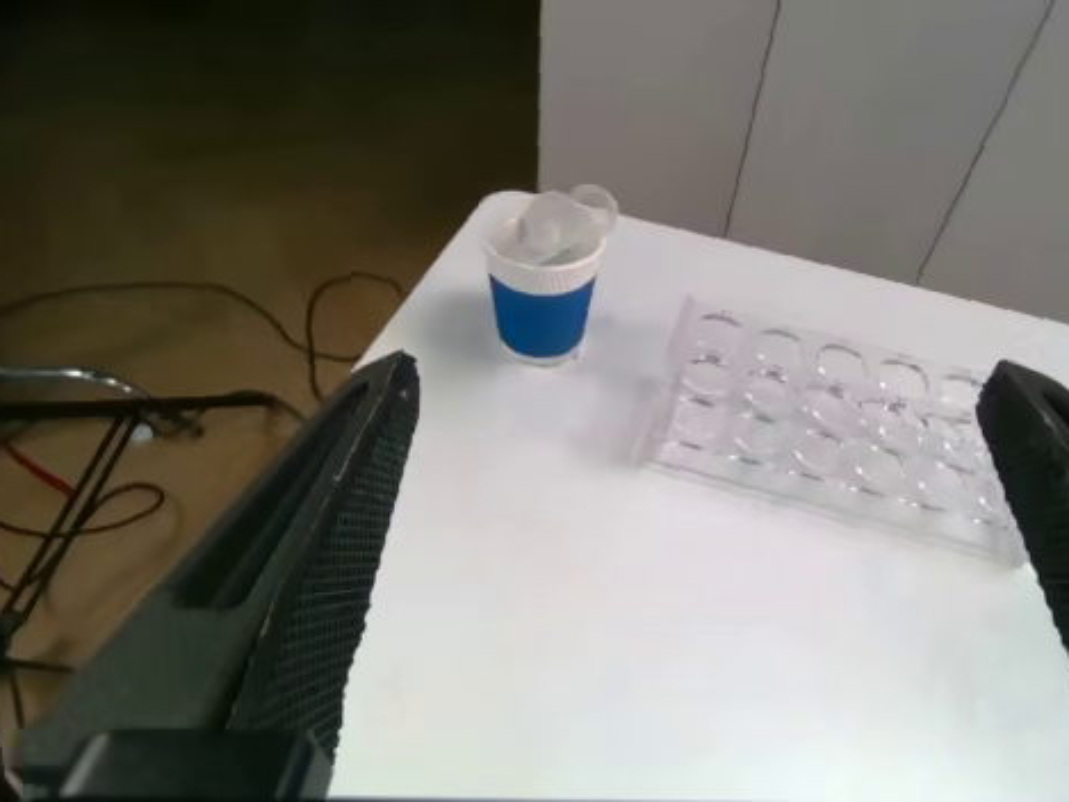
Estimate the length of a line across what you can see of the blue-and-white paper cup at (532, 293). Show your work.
Actual size ≈ 6.2 cm
Edges: (491, 285), (590, 305)
Size in pixels = √((590 − 491)² + (305 − 285)²) = 101 px
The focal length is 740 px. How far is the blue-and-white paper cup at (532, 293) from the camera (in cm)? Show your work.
Distance from the camera = focal length × actual size ÷ size in pixels = 740 × 6.2 ÷ 101 = 45.4 cm
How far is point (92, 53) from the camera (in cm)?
224.9
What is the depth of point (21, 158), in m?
1.891
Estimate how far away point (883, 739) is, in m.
0.356
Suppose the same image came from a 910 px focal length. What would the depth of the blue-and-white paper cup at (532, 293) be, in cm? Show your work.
Distance from the camera = focal length × actual size ÷ size in pixels = 910 × 6.2 ÷ 101 = 55.9 cm
